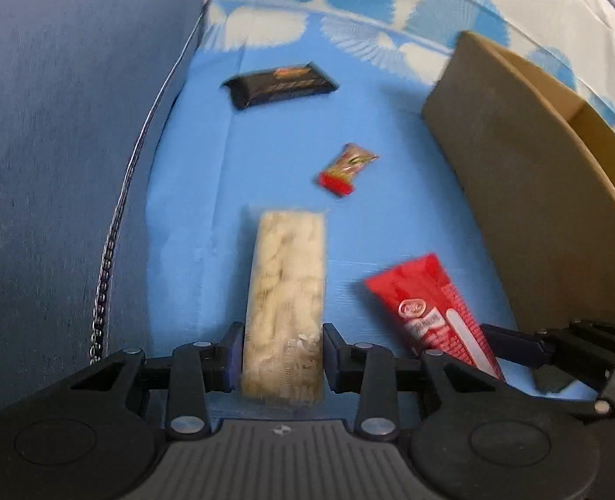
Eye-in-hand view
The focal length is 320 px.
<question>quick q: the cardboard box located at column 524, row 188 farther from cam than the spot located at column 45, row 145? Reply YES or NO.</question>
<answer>YES</answer>
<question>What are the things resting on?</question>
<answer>They are resting on a blue cloth with a pale pattern at the far end.</answer>
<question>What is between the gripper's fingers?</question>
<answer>A long, pale, bumpy bar</answer>
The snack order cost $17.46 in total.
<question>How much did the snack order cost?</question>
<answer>$17.46</answer>
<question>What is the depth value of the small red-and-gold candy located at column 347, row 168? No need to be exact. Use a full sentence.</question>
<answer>As far as I can tell, the small red-and-gold candy located at column 347, row 168 is 25 cm from the camera.</answer>
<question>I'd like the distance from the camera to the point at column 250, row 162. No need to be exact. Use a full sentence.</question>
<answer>In this image, the depth of the point at column 250, row 162 is roughly 25 cm.</answer>
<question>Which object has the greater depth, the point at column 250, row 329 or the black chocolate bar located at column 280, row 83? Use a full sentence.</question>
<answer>Of the point at column 250, row 329 and the black chocolate bar located at column 280, row 83, the one sitting further away is the black chocolate bar located at column 280, row 83.</answer>
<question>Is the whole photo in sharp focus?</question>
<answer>No, the image is soft, and the background is blurry.</answer>
